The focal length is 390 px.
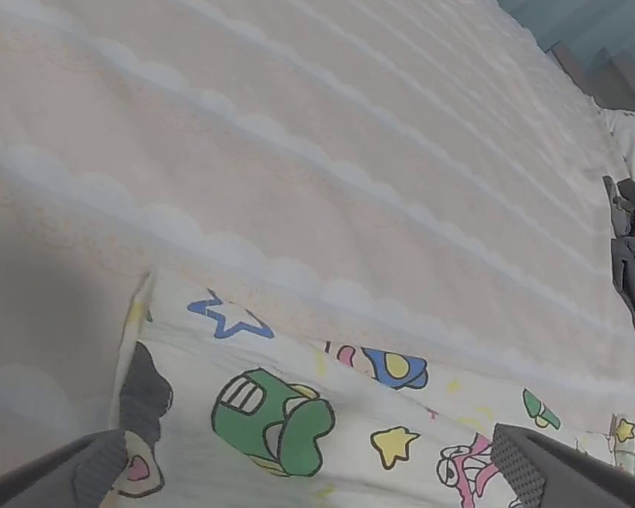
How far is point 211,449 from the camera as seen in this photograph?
115 millimetres

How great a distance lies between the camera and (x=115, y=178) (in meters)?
0.139

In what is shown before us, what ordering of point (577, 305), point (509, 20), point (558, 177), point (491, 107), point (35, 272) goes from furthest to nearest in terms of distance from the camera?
point (509, 20)
point (558, 177)
point (491, 107)
point (577, 305)
point (35, 272)

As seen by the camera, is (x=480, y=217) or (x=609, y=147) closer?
(x=480, y=217)

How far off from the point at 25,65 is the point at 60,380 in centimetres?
13.2

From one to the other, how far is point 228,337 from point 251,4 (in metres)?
0.231

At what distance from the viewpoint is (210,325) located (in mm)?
126

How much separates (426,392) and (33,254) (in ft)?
0.570

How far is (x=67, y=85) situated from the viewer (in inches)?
5.50

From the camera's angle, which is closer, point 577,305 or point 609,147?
point 577,305

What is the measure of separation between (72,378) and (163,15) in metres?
0.194

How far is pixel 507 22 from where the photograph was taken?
849 millimetres

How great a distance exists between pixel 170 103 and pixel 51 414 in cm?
14.0

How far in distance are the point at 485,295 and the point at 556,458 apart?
0.199 metres

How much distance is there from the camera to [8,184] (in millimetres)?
114

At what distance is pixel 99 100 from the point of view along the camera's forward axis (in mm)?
147

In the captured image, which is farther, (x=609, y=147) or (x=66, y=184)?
(x=609, y=147)

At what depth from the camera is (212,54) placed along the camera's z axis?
0.647 feet

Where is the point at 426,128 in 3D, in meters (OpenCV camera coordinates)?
(0.089, -0.101, 0.301)

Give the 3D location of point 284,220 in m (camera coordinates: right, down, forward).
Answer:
(-0.015, -0.016, 0.179)

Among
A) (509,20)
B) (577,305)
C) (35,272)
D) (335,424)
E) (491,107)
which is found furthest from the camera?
(509,20)

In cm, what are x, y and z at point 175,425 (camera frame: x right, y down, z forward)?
(-4.5, 5.5, 11.3)

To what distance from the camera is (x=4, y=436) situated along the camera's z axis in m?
0.088
